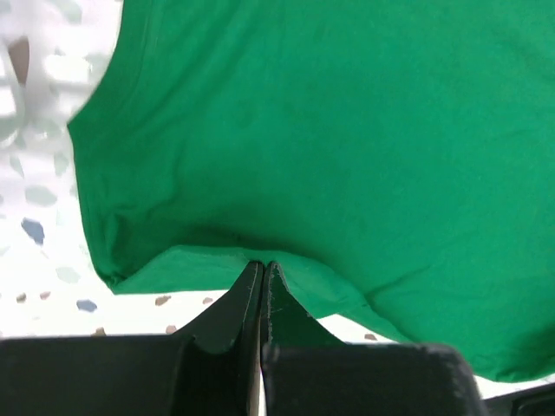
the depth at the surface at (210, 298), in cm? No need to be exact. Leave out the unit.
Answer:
30
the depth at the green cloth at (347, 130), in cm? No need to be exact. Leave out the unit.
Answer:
27
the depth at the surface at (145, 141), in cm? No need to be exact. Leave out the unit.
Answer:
24
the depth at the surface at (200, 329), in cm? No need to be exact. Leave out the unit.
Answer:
8
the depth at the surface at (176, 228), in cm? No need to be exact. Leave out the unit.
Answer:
27
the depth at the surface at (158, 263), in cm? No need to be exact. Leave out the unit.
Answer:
27
